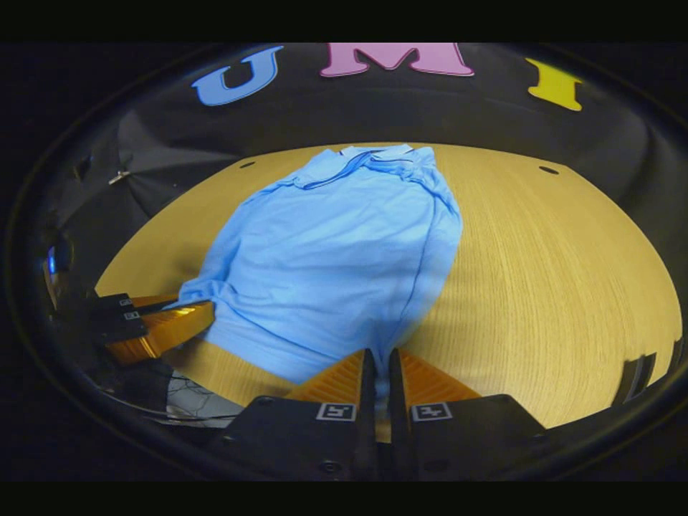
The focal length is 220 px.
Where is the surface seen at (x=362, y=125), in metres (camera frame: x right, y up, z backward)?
(0.033, 0.483, -0.554)

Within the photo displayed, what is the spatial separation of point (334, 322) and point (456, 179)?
34.2 cm

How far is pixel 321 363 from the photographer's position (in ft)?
0.506

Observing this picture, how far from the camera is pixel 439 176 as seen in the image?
325 mm

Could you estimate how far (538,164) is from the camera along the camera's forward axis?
1.287ft

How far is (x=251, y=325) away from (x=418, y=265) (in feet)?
0.582

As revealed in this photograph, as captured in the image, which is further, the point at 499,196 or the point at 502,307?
the point at 499,196

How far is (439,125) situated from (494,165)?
0.771 ft

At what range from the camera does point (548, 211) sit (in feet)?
0.752

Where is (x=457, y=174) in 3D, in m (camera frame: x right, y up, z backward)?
(0.208, 0.189, -0.344)

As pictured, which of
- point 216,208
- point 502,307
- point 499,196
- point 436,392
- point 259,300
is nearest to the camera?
point 436,392

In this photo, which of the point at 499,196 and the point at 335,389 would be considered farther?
the point at 499,196

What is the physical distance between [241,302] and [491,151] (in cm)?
74.6

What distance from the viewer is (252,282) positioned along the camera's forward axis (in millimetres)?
228

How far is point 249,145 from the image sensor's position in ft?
2.004

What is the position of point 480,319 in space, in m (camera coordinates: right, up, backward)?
(0.112, -0.058, -0.147)

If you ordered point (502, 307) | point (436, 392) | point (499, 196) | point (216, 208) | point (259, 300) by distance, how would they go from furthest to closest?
point (216, 208) > point (499, 196) > point (259, 300) > point (502, 307) > point (436, 392)

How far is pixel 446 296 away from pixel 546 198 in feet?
1.162

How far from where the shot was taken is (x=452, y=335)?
14.5 centimetres

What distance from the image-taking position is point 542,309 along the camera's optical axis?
0.430 ft

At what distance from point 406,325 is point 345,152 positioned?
50.5 centimetres

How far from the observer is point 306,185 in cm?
39.2
